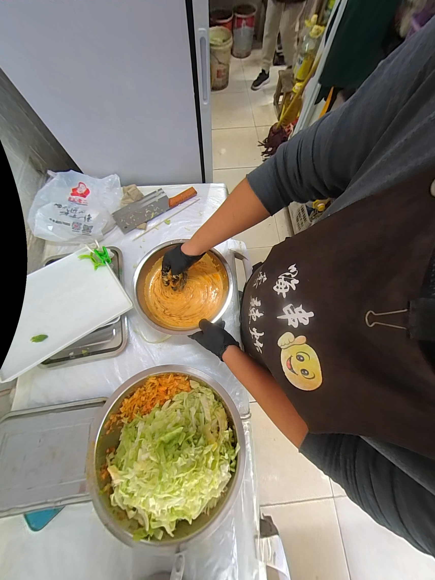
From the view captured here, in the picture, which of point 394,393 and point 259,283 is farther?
point 259,283

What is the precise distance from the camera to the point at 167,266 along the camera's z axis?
20.33 inches

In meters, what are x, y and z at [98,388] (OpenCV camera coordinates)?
(-0.344, 0.287, 0.535)

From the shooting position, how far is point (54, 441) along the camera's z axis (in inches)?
19.18

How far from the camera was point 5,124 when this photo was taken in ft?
2.298

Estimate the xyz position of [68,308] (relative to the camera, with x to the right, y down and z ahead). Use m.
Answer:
(-0.440, 0.056, 0.546)

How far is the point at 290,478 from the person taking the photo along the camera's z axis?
1.349 metres

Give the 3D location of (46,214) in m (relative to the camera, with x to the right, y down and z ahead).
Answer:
(-0.612, -0.270, 0.661)

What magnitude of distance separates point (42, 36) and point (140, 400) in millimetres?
903

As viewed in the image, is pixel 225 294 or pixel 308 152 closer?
pixel 308 152

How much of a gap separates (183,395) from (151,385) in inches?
3.51

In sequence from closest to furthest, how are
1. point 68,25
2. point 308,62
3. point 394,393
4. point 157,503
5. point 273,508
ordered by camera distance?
point 394,393, point 157,503, point 68,25, point 273,508, point 308,62

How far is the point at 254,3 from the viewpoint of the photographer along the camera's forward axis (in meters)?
1.575

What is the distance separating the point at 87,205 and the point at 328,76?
1.232 metres

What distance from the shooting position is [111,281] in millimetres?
568

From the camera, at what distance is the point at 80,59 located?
1.551 ft

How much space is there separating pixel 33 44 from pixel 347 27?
3.747ft

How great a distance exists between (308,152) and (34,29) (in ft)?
2.251

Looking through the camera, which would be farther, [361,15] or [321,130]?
[361,15]

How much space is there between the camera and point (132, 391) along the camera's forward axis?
18.72 inches

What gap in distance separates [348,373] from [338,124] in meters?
0.288

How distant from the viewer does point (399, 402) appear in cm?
14.9

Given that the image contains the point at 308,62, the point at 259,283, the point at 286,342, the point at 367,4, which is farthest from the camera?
the point at 308,62
